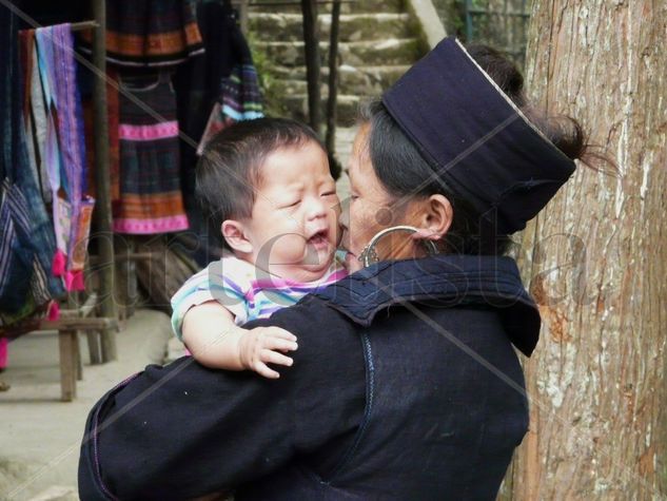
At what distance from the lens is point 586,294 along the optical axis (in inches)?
107

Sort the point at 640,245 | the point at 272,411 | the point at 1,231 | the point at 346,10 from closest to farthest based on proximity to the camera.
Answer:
1. the point at 272,411
2. the point at 640,245
3. the point at 1,231
4. the point at 346,10

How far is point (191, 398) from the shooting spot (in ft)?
4.95

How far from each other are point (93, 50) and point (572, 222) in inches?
127

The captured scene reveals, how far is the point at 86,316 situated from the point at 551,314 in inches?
131

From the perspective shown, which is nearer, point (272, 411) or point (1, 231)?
point (272, 411)

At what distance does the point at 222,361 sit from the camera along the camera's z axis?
4.99 ft

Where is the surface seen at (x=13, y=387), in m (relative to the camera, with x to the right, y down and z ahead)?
(-1.56, 0.67, 5.20)

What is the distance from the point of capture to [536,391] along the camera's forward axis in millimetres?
2795

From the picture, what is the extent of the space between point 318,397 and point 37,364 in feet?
14.5

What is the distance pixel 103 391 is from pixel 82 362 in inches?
22.2

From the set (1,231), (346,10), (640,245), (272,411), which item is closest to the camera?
(272,411)

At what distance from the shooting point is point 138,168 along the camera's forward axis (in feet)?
20.1

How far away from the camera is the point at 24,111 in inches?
172

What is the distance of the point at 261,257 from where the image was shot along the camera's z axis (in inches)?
76.7

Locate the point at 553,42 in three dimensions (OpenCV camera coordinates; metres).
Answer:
(0.57, -0.54, 2.75)

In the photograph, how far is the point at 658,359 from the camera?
9.14 feet

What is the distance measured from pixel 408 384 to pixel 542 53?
152 cm

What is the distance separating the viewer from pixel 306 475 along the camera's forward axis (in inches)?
59.9

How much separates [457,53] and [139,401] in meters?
0.69

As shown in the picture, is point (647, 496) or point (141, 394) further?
point (647, 496)

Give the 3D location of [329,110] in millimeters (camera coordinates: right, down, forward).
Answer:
(-33, -1108, 8422)

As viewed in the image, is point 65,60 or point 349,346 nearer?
point 349,346
